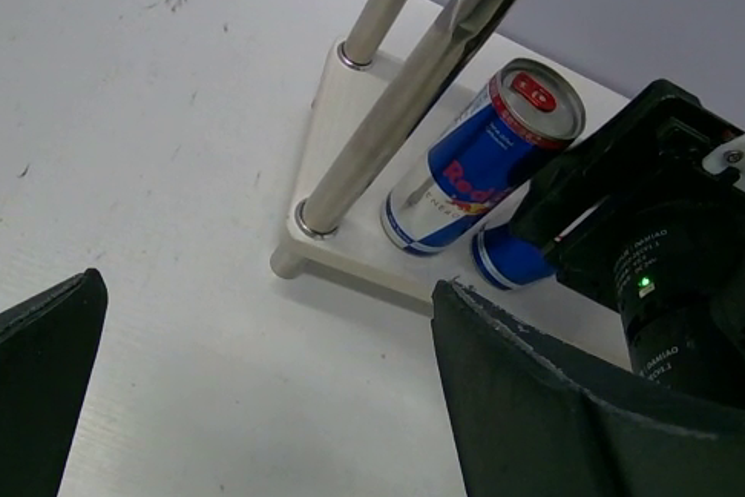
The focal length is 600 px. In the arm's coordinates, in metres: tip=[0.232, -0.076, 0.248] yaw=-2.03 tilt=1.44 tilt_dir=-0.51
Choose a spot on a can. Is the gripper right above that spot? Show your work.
Can: at (526, 115)
Where the gripper would land: (136, 454)
Gap right in the picture: about 0.139 m
Gap up in the picture: about 0.132 m
Picture right, in the arm's axes = (cos(yaw), sin(yaw)) = (cos(-2.03), sin(-2.03)) = (-0.443, -0.896)
Picture up, in the arm's axes = (-sin(yaw), cos(yaw)) = (0.896, -0.443)
Move = gap right * picture right + gap up * picture up = 0.139 * (-0.443, -0.896) + 0.132 * (0.896, -0.443) = (0.057, -0.183) m
Goal = tip + move = (0.232, -0.076) + (0.057, -0.183) = (0.289, -0.259) m
Length of the move = sqrt(0.057^2 + (-0.183)^2) = 0.192 m
Lined up (within 0.02 m)? 0.192 >= 0.02, so no
